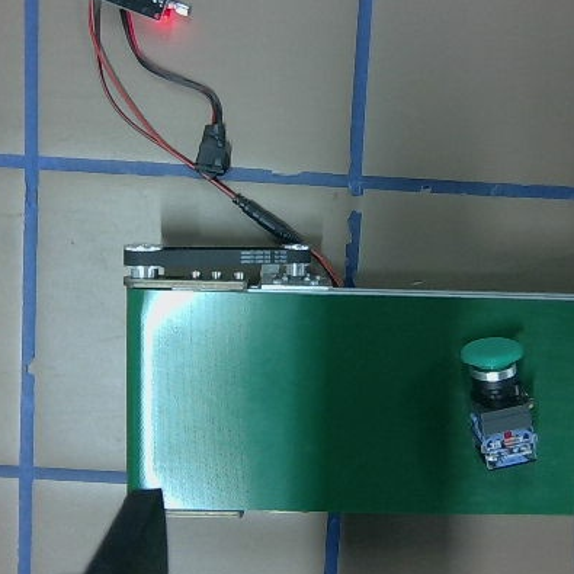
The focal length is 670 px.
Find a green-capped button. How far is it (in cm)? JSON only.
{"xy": [488, 353], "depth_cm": 43.3}
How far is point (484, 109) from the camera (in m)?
0.498
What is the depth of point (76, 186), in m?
0.498
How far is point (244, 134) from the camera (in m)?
0.497
